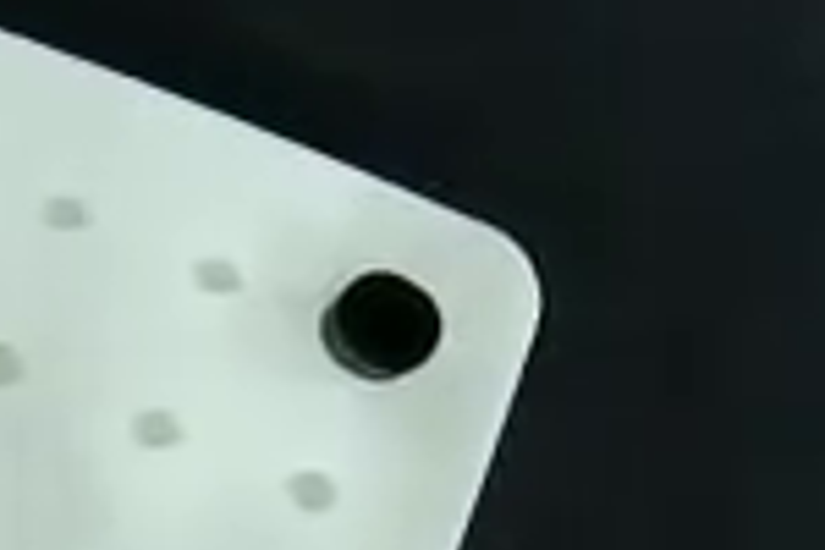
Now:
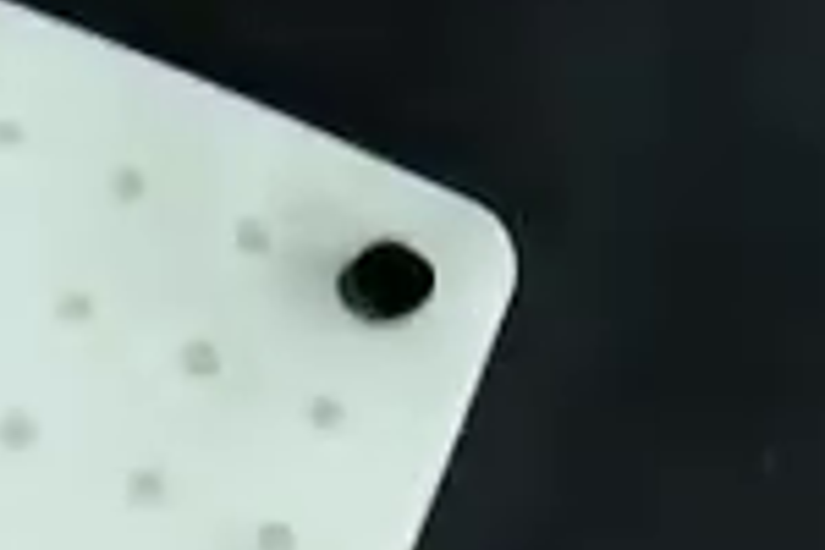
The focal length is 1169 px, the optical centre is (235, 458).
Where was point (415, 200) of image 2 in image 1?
[415, 225]
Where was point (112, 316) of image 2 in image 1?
[48, 377]
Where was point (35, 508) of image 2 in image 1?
out of view
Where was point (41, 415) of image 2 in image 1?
out of view
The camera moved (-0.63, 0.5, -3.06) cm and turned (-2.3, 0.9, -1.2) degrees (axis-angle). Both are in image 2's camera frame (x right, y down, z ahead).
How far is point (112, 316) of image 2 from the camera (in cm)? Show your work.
In image 1: (48, 377)
Lens distortion: small
With the camera's turn undone = (48, 377) rotated by (2.3, -0.9, 1.2) degrees = (31, 325)
Parallax in x = 31 - 112 = -81 px
Pixels from centre = 31 - 235 = -204 px
Depth = (focal length · move right - pixels from centre · move ahead) / parallax = (1169 · (-0.63) - (-204) · (-3.06)) / (-81) = (-736.47 - 624.24) / (-81) = -1360.71 / (-81) = 16.8 cm
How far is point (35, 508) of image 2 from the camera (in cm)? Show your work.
In image 1: out of view, so can't triangulate
Estimated depth ≈ 16.3 cm
